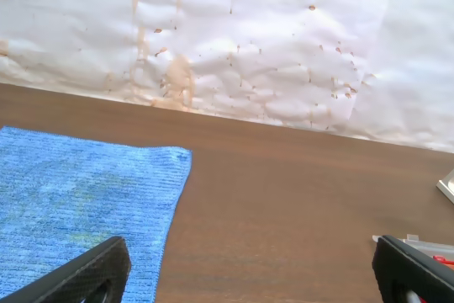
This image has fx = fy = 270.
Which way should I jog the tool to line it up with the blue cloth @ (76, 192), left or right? left
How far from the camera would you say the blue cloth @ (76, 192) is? roughly 0.34 metres
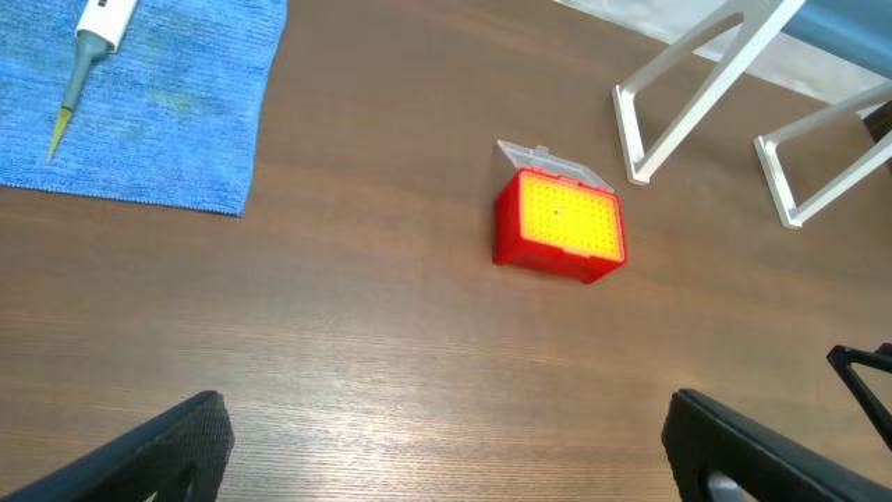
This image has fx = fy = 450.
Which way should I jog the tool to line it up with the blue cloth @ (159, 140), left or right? left
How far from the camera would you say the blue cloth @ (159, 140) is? roughly 0.40 metres
